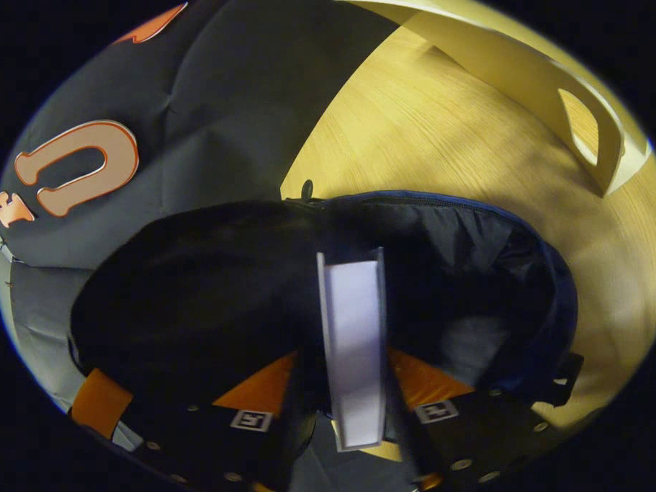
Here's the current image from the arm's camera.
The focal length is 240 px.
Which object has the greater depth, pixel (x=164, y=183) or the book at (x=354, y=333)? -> Pixel (x=164, y=183).
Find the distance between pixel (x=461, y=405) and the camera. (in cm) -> 5.5cm.
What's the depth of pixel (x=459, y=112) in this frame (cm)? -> 18.7cm.
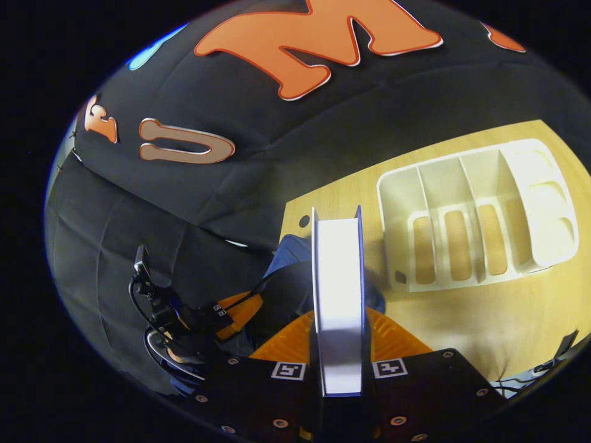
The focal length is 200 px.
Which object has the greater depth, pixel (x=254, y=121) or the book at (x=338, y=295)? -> Pixel (x=254, y=121).
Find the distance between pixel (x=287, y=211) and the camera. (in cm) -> 89.0cm.
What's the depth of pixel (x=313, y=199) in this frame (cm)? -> 79.5cm.
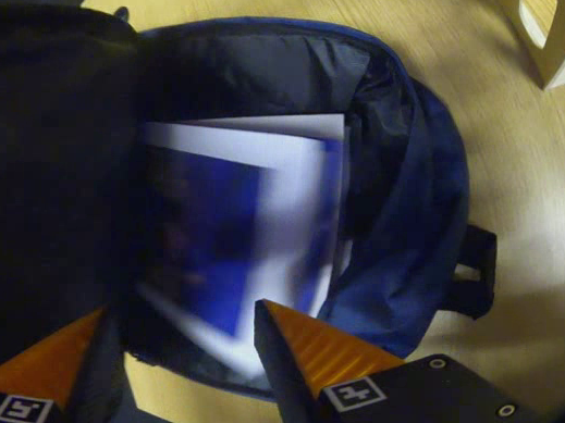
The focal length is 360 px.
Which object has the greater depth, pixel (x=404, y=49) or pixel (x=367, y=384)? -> Pixel (x=404, y=49).
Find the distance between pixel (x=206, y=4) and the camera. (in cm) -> 31.0cm.
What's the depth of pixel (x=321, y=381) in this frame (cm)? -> 9.4cm.
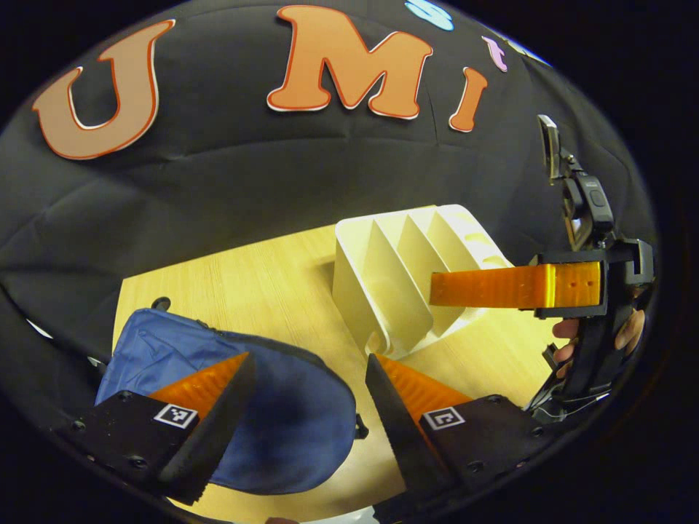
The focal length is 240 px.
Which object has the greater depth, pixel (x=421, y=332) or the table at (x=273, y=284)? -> The table at (x=273, y=284).
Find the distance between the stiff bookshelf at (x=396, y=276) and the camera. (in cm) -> 40.5cm.
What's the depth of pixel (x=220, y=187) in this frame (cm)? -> 39.7cm.
